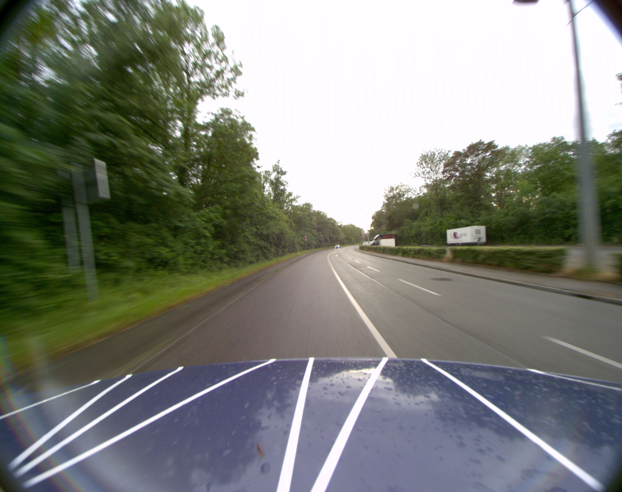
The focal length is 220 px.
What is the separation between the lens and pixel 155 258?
9.00m

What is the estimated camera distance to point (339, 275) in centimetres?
1200

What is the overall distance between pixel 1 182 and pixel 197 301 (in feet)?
15.1

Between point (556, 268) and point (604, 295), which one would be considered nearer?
point (604, 295)

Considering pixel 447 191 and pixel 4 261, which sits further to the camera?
pixel 447 191

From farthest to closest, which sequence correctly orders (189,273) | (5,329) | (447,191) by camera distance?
(447,191), (189,273), (5,329)

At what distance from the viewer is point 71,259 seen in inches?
257

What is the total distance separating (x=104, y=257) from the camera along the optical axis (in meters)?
7.44

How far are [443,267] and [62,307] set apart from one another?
15.3 m

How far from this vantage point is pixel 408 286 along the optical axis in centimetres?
832

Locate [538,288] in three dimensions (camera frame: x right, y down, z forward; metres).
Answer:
(6.98, 1.22, 6.74)

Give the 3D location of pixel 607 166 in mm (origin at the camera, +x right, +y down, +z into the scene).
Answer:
(31061, -8633, 22989)

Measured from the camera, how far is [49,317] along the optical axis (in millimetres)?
4906

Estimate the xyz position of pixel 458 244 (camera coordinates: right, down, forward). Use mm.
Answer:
(23769, -644, 35452)

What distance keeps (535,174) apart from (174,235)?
44995mm

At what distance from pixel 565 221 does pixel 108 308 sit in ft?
121

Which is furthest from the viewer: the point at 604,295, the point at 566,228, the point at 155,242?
the point at 566,228

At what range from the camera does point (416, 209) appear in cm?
5848

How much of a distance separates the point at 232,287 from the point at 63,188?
5.57 meters

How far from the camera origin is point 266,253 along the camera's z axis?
2322cm

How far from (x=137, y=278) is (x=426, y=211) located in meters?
54.5

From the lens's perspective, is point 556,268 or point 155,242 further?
point 155,242

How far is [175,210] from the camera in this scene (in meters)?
11.2
